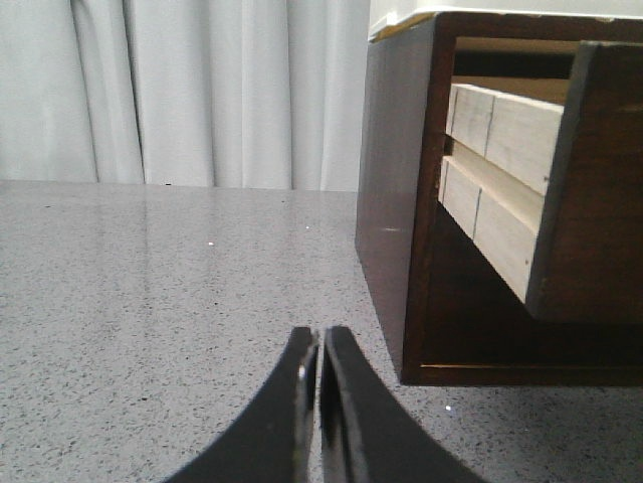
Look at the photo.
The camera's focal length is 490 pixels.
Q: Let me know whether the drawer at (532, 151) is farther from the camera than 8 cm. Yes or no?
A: yes
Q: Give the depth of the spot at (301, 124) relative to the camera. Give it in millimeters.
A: 758 mm
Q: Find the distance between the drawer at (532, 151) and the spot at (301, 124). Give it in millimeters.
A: 623 mm
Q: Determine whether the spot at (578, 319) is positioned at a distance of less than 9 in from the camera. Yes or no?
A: yes
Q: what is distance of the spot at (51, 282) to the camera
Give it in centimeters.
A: 42.2 cm
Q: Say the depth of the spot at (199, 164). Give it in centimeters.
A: 75.8 cm
